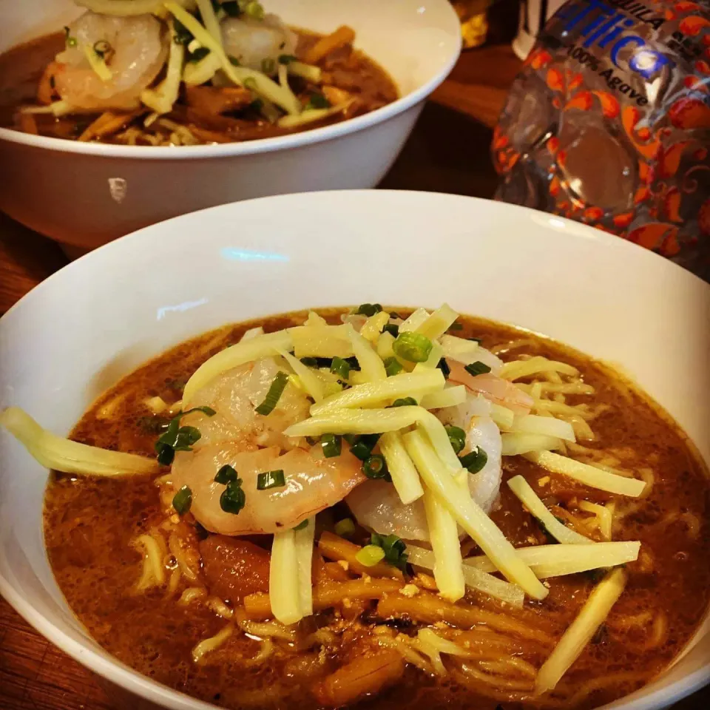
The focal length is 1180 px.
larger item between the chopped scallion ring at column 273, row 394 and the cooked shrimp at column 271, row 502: the cooked shrimp
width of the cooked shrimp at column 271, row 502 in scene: 0.02 m
